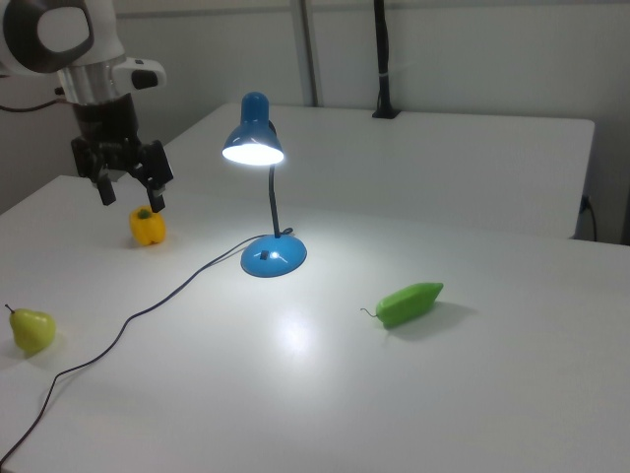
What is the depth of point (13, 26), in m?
0.626
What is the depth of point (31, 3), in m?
0.633
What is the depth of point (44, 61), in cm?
65.9
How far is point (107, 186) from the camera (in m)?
0.885
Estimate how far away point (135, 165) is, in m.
0.829
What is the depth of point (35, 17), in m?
0.634
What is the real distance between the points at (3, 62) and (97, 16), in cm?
12.7
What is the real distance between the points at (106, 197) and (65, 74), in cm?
20.3
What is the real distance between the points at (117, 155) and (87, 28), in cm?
17.7
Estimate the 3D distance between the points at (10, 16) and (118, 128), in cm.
19.4
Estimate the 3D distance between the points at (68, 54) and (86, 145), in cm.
19.2
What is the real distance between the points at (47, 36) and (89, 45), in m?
0.071
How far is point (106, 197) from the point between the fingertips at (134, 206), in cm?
4.6
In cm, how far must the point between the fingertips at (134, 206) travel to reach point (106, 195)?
4.7
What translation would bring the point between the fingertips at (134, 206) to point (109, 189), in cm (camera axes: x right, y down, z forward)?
-4.0, -2.5, 1.1
